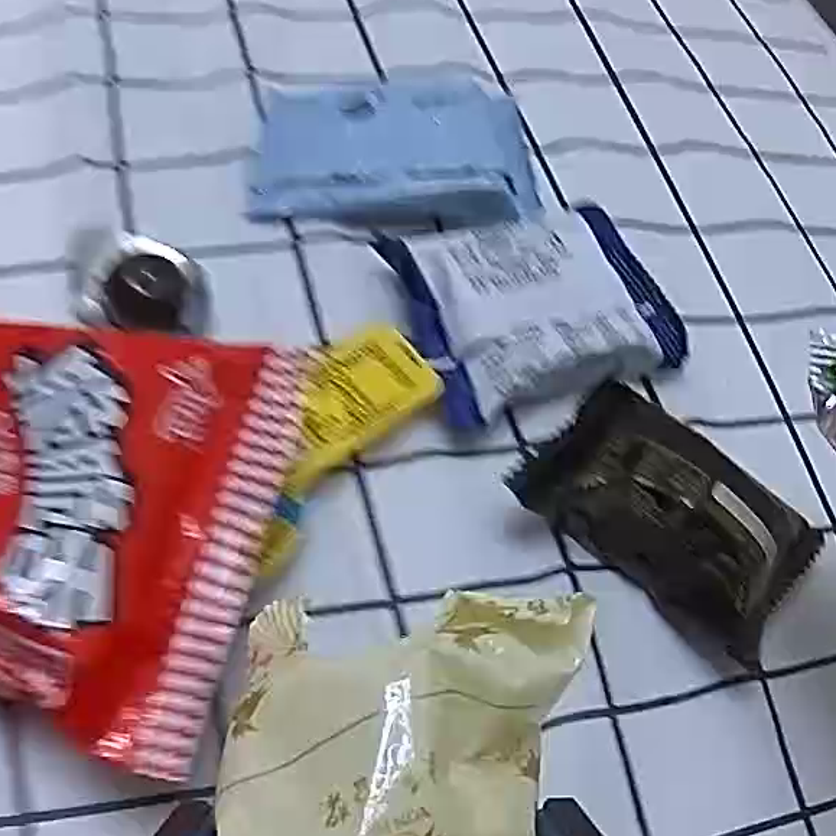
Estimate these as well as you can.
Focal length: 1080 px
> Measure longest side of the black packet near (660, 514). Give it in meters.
0.071 meters, roughly.
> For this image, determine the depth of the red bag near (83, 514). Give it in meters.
About 0.211 meters.
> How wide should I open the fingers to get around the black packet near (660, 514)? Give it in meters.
Just about 0.040 meters.
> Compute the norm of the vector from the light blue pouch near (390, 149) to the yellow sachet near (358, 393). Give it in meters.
Close to 0.089 meters.
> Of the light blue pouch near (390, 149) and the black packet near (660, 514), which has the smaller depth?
The black packet, by the look of it.
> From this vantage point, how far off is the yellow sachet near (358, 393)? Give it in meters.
The camera is 0.274 meters from the yellow sachet near (358, 393).
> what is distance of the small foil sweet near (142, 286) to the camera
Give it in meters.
Estimated at 0.279 meters.
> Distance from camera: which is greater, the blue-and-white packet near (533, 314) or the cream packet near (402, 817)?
The blue-and-white packet, it's more distant.
